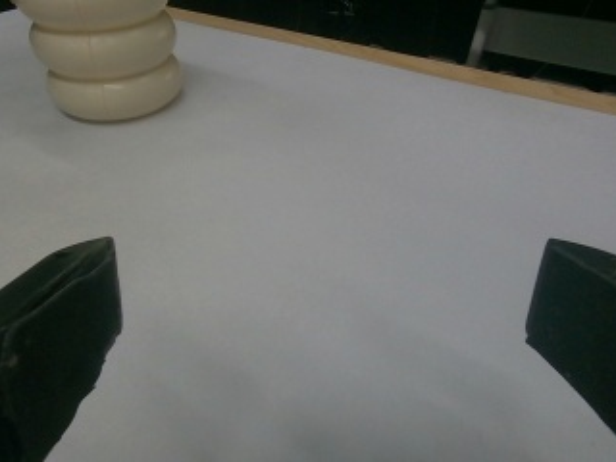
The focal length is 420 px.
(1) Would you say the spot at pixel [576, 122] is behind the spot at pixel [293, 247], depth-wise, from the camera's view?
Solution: Yes.
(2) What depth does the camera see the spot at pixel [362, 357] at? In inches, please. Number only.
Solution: 6.7
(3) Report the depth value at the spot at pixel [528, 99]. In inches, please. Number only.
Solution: 14.0
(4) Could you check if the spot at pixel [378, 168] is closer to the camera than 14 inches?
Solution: Yes.
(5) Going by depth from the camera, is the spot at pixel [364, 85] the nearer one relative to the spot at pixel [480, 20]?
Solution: Yes.
